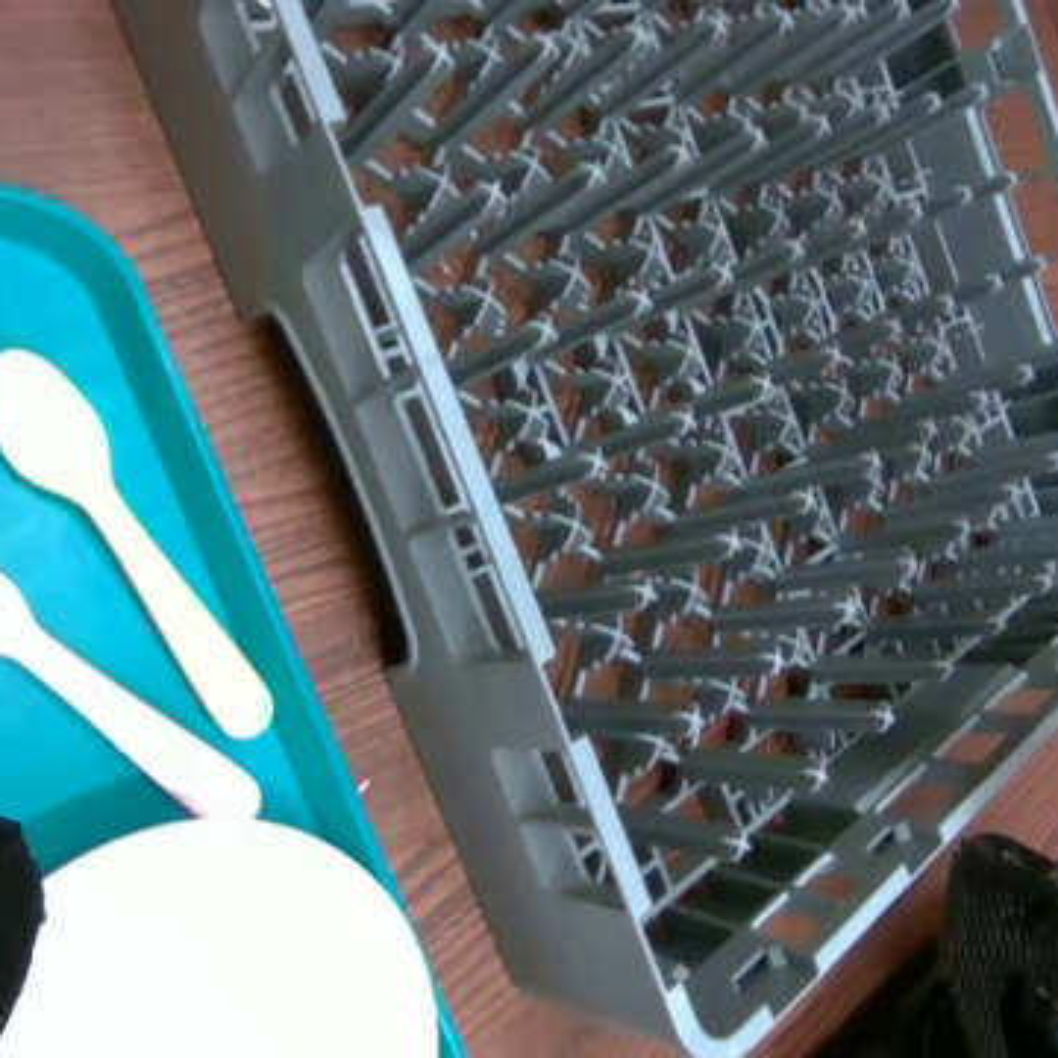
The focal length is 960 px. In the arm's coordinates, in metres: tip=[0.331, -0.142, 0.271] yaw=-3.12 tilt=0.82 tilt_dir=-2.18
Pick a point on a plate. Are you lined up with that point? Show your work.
Plate: pixel (213, 941)
Where the gripper would land if it went straight down: (60, 748)
Offset right in the picture ≈ 0.056 m
Offset up in the picture ≈ -0.068 m
Picture right, in the arm's axes = (cos(yaw), sin(yaw)) = (cos(-3.12), sin(-3.12)) = (-1.000, -0.022)
Picture up, in the arm's axes = (-sin(yaw), cos(yaw)) = (0.022, -1.000)
Move = offset right · picture right + offset up · picture up = 0.056 · (-1.000, -0.022) + (-0.068) · (0.022, -1.000) = (-0.057, 0.067) m
Target = tip + move = (0.331, -0.142) + (-0.057, 0.067) = (0.274, -0.075) m
Distance to move = √((-0.057)² + 0.067²) = 0.088 m
Lined up (within 0.02 m)? 0.088 ≥ 0.02, so no
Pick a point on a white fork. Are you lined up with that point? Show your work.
White fork: pixel (33, 662)
Where the gripper would land if it went straight down: (60, 748)
Offset right in the picture ≈ -0.012 m
Offset up in the picture ≈ 0.029 m
Picture right, in the arm's axes = (cos(yaw), sin(yaw)) = (cos(-3.12), sin(-3.12)) = (-1.000, -0.022)
Picture up, in the arm's axes = (-sin(yaw), cos(yaw)) = (0.022, -1.000)
Move = offset right · picture right + offset up · picture up = -0.012 · (-1.000, -0.022) + 0.029 · (0.022, -1.000) = (0.013, -0.029) m
Target = tip + move = (0.331, -0.142) + (0.013, -0.029) = (0.344, -0.171) m
Distance to move = √(0.013² + (-0.029)²) = 0.032 m
Lined up (within 0.02 m)? 0.032 ≥ 0.02, so no
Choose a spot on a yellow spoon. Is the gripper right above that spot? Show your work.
Yellow spoon: pixel (171, 598)
Where the gripper would land if it went straight down: (60, 748)
Offset right in the picture ≈ 0.032 m
Offset up in the picture ≈ 0.053 m
Picture right, in the arm's axes = (cos(yaw), sin(yaw)) = (cos(-3.12), sin(-3.12)) = (-1.000, -0.022)
Picture up, in the arm's axes = (-sin(yaw), cos(yaw)) = (0.022, -1.000)
Move = offset right · picture right + offset up · picture up = 0.032 · (-1.000, -0.022) + 0.053 · (0.022, -1.000) = (-0.031, -0.054) m
Target = tip + move = (0.331, -0.142) + (-0.031, -0.054) = (0.300, -0.196) m
Distance to move = √((-0.031)² + (-0.054)²) = 0.062 m
Lined up (within 0.02 m)? 0.062 ≥ 0.02, so no
